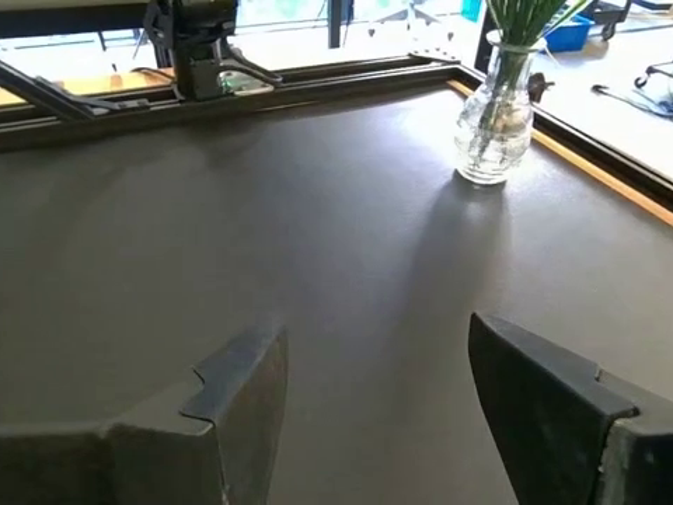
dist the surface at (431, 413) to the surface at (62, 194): 379mm
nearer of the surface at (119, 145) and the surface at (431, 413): the surface at (431, 413)
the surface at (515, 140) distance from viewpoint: 420mm
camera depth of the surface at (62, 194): 426mm
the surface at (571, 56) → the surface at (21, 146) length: 4022mm
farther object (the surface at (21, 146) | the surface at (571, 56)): the surface at (571, 56)
